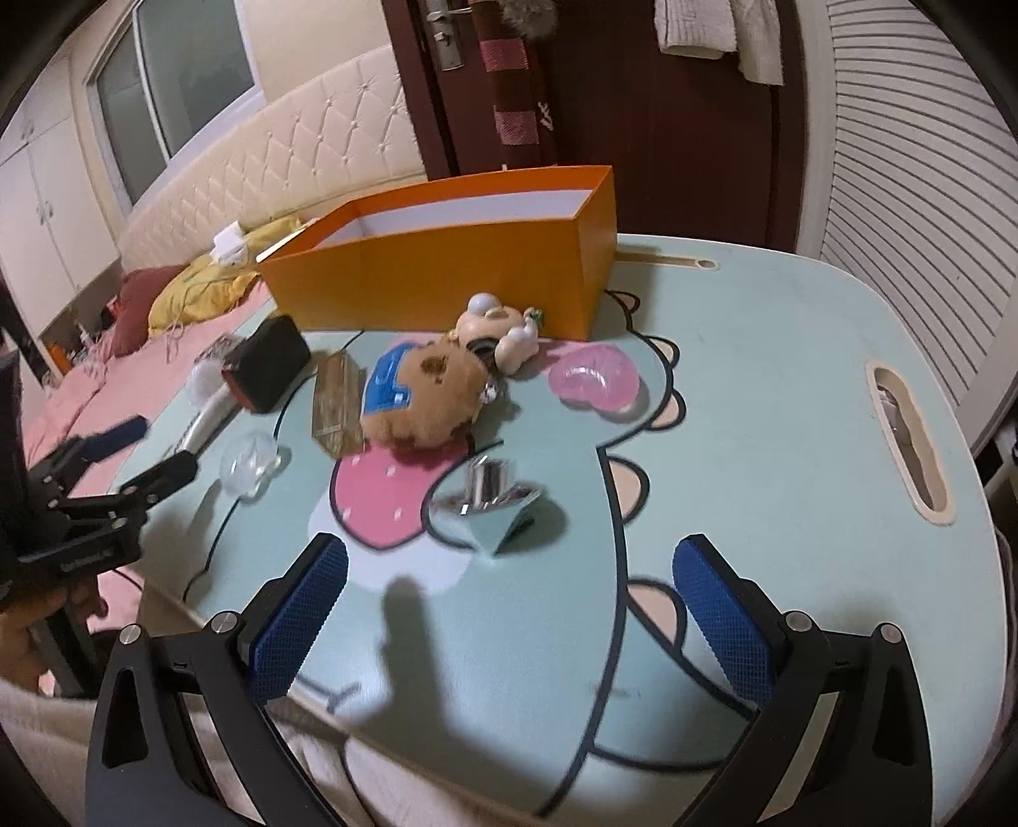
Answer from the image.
If the arm must stay on the far side of the perfume bottle at (338, 401) from the figurine at (503, 331), which side of the perfume bottle at (338, 401) should it be on, left or right?
a. left
b. right
a.
Would a hand coming straight in from the right edge of the frame pass the figurine at (503, 331)'s horizontal position before reaching the perfume bottle at (338, 401)'s?
a. yes
b. no
a.
